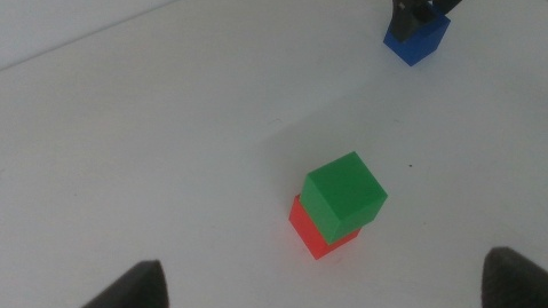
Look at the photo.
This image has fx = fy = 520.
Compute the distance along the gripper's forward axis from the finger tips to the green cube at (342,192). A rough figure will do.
29 centimetres along the approach axis.
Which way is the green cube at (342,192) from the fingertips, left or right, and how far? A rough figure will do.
Roughly 2 centimetres right for the green cube at (342,192).
